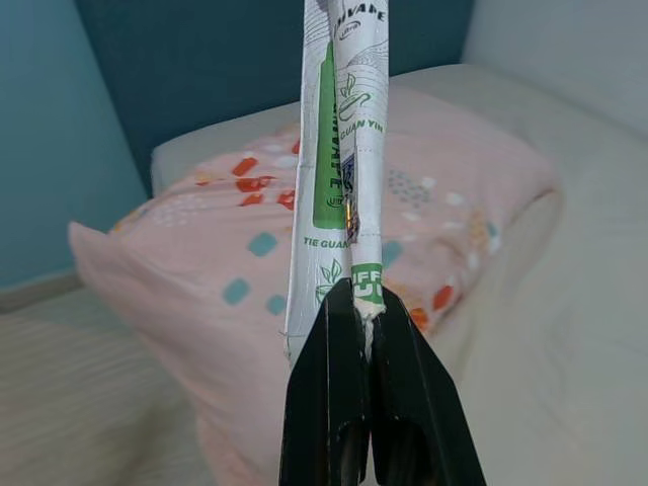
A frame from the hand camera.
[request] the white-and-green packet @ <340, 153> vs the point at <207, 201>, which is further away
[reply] I'd go with the point at <207, 201>.
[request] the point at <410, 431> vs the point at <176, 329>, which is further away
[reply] I'd go with the point at <176, 329>.
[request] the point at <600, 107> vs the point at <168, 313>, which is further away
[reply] I'd go with the point at <600, 107>.
